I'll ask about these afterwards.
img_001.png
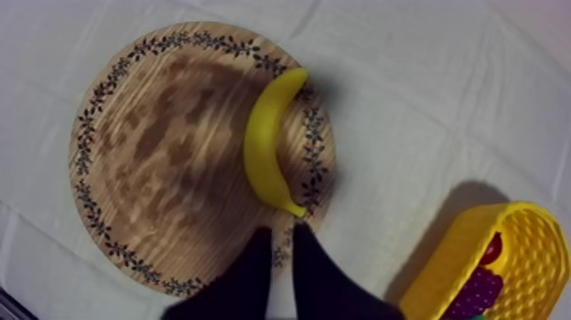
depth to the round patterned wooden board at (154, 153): 338 millimetres
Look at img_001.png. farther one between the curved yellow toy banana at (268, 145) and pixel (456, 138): pixel (456, 138)
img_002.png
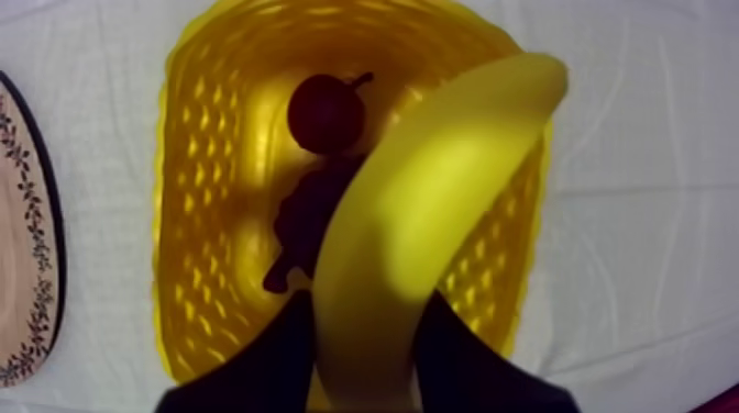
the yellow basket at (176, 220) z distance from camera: 175 millimetres
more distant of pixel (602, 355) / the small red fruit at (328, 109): pixel (602, 355)
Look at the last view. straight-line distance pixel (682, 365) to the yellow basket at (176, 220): 500 millimetres
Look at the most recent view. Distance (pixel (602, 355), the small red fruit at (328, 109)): 319 millimetres
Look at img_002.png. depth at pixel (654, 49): 296 millimetres
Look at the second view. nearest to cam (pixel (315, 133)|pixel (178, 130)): pixel (178, 130)
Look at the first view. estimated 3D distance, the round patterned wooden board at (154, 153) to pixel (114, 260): 133 millimetres
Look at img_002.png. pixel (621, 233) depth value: 319 millimetres
